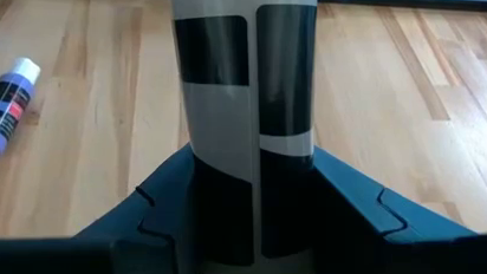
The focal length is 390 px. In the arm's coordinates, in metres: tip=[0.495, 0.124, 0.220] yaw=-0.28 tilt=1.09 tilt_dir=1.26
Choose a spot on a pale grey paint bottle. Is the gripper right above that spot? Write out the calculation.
Pale grey paint bottle: pixel (244, 63)
Going straight down, the gripper lands at: (258, 160)
Gap right in the picture ≈ -0.008 m
Gap up in the picture ≈ -0.004 m
Picture right, in the arm's axes = (cos(yaw), sin(yaw)) = (cos(-0.28), sin(-0.28)) = (0.961, -0.276)
Picture up, in the arm's axes = (-sin(yaw), cos(yaw)) = (0.276, 0.961)
Move = gap right * picture right + gap up * picture up = -0.008 * (0.961, -0.276) + (-0.004) * (0.276, 0.961) = (-0.009, -0.002) m
Target = tip + move = (0.495, 0.124) + (-0.009, -0.002) = (0.486, 0.122) m
Length of the move = sqrt((-0.009)^2 + (-0.002)^2) = 0.009 m
Lined up (within 0.02 m)? 0.009 < 0.02, so yes
